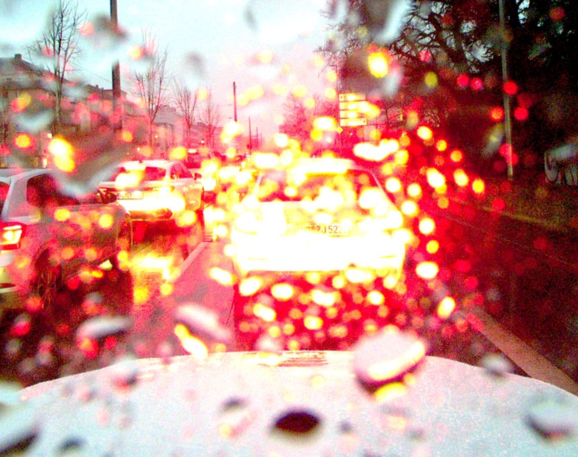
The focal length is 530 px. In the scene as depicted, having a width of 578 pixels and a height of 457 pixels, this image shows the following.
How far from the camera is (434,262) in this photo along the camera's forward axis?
495cm

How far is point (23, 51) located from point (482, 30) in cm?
1234

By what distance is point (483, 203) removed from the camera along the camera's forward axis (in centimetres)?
1232

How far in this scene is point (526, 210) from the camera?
1011cm

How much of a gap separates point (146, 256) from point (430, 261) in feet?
23.3

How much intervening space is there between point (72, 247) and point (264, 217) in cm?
218

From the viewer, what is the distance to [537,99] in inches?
515

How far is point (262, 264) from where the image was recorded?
16.7 ft

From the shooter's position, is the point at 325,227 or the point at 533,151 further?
the point at 533,151

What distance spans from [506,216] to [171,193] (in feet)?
22.6

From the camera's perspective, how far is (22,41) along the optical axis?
1325 centimetres

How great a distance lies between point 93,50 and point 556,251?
1223 centimetres

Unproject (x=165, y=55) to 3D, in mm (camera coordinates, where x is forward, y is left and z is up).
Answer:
(23845, 5815, 7992)

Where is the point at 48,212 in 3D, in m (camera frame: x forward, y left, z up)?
(5.27, 2.40, 0.16)

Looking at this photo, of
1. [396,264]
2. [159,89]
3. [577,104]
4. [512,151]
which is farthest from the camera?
[159,89]

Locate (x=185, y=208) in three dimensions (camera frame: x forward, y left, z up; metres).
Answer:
(11.01, 2.16, 0.43)

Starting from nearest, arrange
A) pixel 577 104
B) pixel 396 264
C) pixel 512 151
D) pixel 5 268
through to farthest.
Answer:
1. pixel 5 268
2. pixel 396 264
3. pixel 577 104
4. pixel 512 151

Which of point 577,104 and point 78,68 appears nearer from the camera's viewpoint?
point 577,104

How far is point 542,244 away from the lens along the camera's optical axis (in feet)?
26.6

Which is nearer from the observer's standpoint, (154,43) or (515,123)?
(515,123)

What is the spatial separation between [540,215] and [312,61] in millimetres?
27515

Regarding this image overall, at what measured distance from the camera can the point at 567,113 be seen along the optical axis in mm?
13310

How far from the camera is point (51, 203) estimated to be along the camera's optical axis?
5025 millimetres
